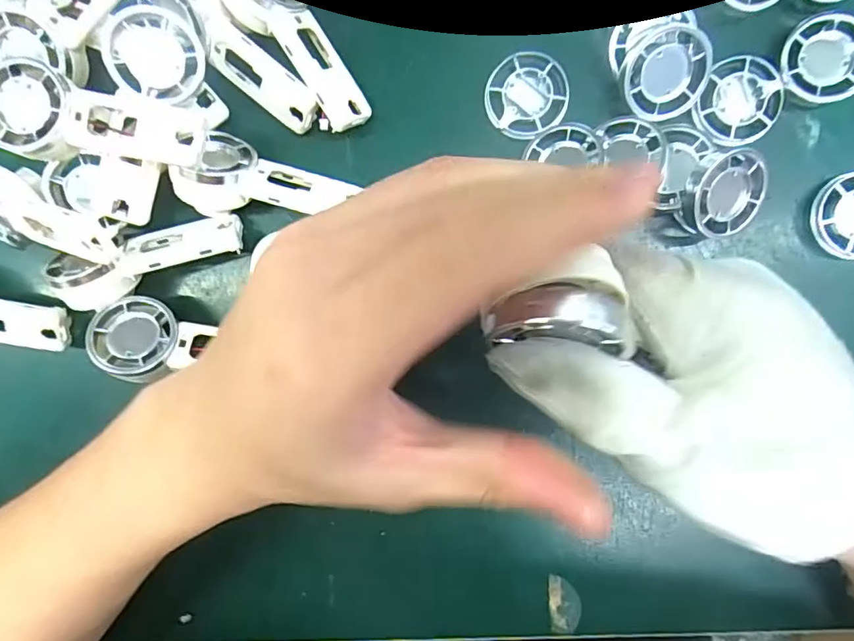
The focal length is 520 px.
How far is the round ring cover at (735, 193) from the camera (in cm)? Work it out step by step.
Edge pixels: (753, 149), (708, 238)
Physical size ≈ 4.3 cm
Size in the image = √((753 - 708)² + (238 - 149)²) = 100 px
Depth = focal length × physical size / size in the image = 520 × 4.3 / 100 = 22.4 cm
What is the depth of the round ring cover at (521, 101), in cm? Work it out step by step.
Edge pixels: (526, 51), (526, 140)
Physical size ≈ 4.2 cm
Size in the image = 140 - 51 = 89 px
Depth = focal length × physical size / size in the image = 520 × 4.2 / 89 = 24.5 cm
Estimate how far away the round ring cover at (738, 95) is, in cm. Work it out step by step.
Edge pixels: (693, 107), (783, 107)
Physical size ≈ 4.1 cm
Size in the image = 783 - 693 = 90 px
Depth = focal length × physical size / size in the image = 520 × 4.1 / 90 = 23.7 cm
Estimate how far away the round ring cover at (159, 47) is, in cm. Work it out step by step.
Edge pixels: (100, 52), (205, 52)
Physical size ≈ 4.6 cm
Size in the image = 205 - 100 = 105 px
Depth = focal length × physical size / size in the image = 520 × 4.6 / 105 = 22.8 cm
